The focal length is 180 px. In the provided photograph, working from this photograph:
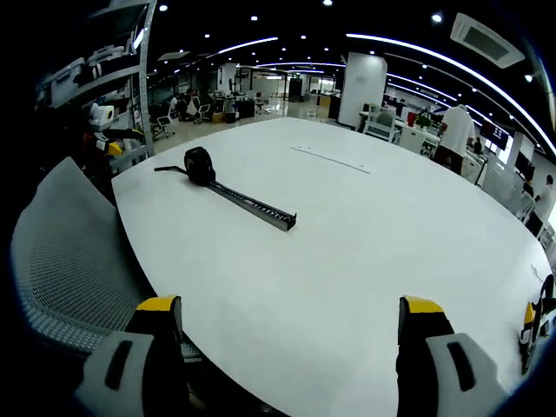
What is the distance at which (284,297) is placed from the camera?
0.737 ft

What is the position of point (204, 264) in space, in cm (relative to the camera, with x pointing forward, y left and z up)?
(25.4, 12.1, -7.8)

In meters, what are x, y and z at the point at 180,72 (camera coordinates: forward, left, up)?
(4.233, 3.631, 4.922)

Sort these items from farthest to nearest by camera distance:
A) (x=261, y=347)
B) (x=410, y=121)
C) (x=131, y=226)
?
(x=410, y=121)
(x=131, y=226)
(x=261, y=347)

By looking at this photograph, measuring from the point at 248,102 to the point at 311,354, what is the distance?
5411mm

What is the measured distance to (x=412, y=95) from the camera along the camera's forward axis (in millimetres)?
4230

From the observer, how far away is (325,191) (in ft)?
1.430

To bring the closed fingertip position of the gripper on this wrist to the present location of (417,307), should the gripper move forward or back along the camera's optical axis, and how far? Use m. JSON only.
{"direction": "back", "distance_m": 0.068}

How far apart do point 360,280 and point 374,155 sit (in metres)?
0.647

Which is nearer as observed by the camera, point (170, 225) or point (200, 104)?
point (170, 225)

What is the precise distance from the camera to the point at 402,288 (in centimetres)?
23.1

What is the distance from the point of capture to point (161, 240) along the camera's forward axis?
280mm

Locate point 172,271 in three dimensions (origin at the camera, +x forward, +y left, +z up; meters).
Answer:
(0.235, 0.171, -0.089)

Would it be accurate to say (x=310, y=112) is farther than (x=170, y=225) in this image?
Yes

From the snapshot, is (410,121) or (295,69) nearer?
(410,121)

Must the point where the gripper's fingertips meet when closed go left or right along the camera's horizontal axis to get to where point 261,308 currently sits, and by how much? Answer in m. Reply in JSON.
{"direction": "left", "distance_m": 0.033}

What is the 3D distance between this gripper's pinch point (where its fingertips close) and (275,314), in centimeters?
10.2

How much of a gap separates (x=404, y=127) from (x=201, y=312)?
149.48 inches

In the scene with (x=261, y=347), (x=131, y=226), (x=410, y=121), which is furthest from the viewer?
(x=410, y=121)

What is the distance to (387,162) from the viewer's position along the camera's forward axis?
660 millimetres

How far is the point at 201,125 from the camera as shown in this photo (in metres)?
4.124

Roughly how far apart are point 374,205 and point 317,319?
30.9cm

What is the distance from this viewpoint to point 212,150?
633 millimetres

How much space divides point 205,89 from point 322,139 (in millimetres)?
6532

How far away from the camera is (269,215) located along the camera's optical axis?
33.5 centimetres

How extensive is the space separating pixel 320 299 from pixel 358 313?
57mm

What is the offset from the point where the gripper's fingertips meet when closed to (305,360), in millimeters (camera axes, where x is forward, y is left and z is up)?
(33, -20, -104)
